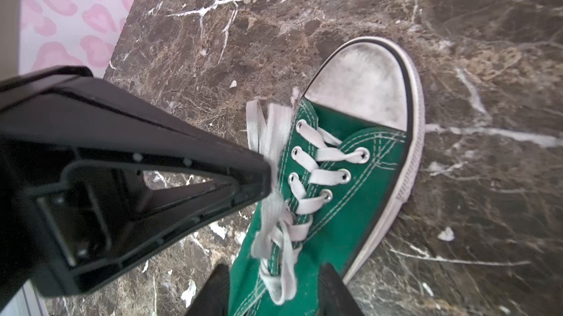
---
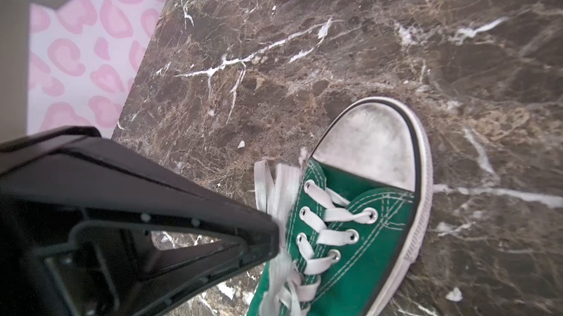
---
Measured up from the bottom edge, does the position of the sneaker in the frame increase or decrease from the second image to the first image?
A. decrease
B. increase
B.
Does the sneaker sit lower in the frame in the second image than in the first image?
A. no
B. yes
B.
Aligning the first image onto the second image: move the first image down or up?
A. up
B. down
B.
